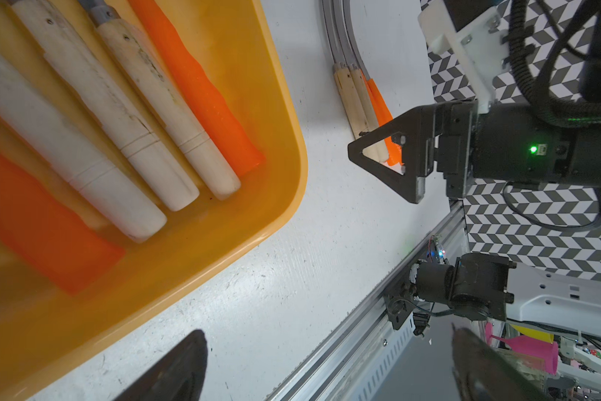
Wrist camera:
Which way and how far, horizontally and vertically, to line the fingers up with the orange handle @ (206, 102)?
[1] left: 7.9 cm, down: 5.9 cm
[2] right: 7.9 cm, down: 5.9 cm
[3] right: 7.9 cm, up: 5.9 cm
[4] left: 7.9 cm, up: 5.9 cm

4

Along the line the hand is pointing, how far ahead of the fingertips does the orange handle @ (206, 102) lie?
[1] 13.5 cm
[2] 7.7 cm

1

